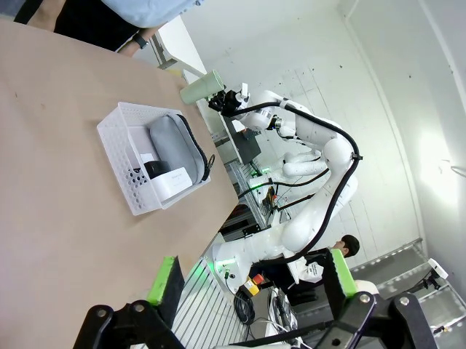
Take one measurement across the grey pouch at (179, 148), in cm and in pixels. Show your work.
True span ~ 19.5 cm
Opposite edges: (157, 119), (204, 180)
Span in pixels = sqrt((204 - 157)**2 + (180 - 119)**2) = 77 px
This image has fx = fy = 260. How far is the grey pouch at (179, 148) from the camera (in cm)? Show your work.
Depth = focal length * true span / span in pixels = 260 * 19.5 / 77 = 65.8 cm
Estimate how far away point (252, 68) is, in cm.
330.1
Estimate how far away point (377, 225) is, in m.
3.253
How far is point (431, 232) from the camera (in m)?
2.817
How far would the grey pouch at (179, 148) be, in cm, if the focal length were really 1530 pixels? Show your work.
Depth = focal length * true span / span in pixels = 1530 * 19.5 / 77 = 387.5 cm
